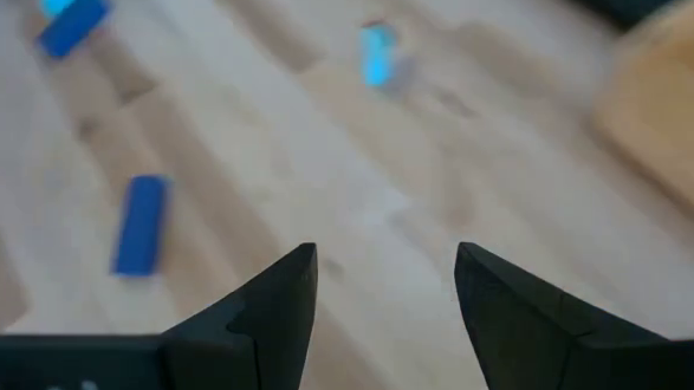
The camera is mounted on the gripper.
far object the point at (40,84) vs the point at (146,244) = the point at (40,84)
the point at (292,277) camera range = 0.081 metres
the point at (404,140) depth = 0.299 metres
